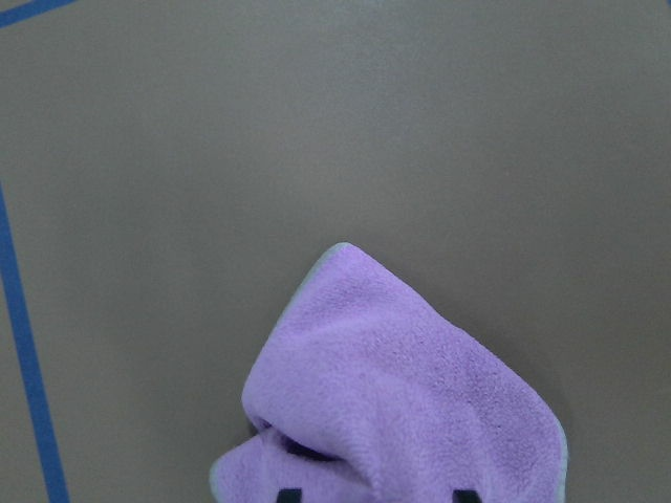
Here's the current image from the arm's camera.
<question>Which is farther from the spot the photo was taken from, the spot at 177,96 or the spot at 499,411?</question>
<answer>The spot at 177,96.</answer>
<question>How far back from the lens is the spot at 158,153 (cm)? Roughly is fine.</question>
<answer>27 centimeters.</answer>
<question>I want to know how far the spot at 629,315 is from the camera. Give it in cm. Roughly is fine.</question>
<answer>24 centimeters.</answer>
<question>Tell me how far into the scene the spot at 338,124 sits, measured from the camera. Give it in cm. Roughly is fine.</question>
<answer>27 centimeters.</answer>
